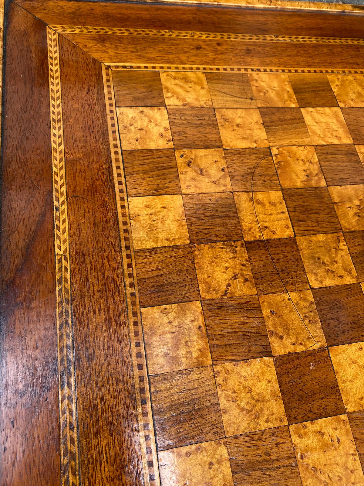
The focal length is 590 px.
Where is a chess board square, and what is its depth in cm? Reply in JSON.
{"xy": [185, 407], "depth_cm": 33.1}
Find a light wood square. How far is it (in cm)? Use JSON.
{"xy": [249, 396], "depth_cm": 33.9}
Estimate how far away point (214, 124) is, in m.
0.422
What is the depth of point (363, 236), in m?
0.401
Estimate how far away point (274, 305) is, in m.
0.366
